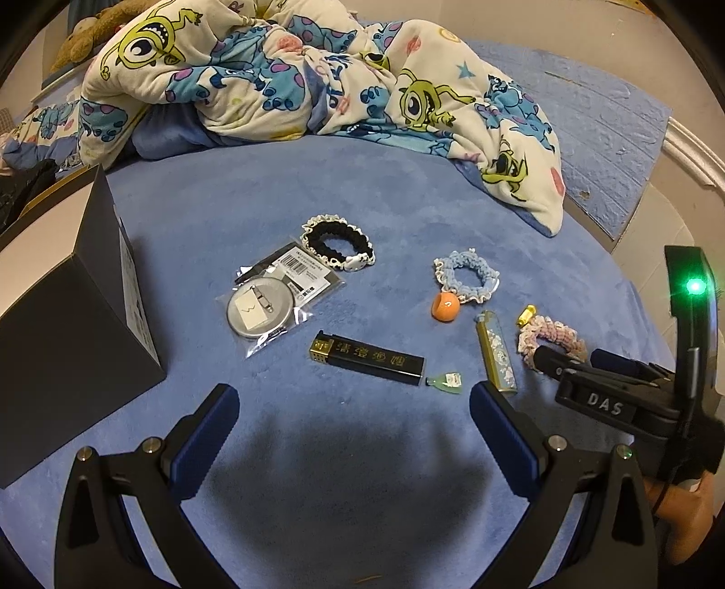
- How far does the crumpled cartoon blanket at column 317, row 77 lie from the point of view of this shot? Roughly is fine.
- The camera is 45 cm from the crumpled cartoon blanket at column 317, row 77.
- distance from camera to the black scrunchie at column 338, row 243? Roughly is fine.
- 28 cm, roughly.
- Using depth, how far is the small green charm at column 447, row 381 from the bagged round badge at column 268, row 301? Roughly is fine.
- They're about 15 cm apart.
- Quick one: depth of the blue scrunchie at column 467, row 274? Roughly is fine.
- Estimated at 26 cm.
- Depth estimate for the orange ball at column 445, row 307, please. Roughly is fine.
- That's 21 cm.
- What depth would a depth sensor at the camera report for the small green charm at column 447, row 381? Roughly is fine.
- 18 cm or so.
- What's the distance to point column 443, row 313 from the camera position? Roughly is fine.
- 22 cm, roughly.
- What's the camera's distance to the black lighter at column 369, row 359? Roughly is fine.
- 18 cm from the camera.
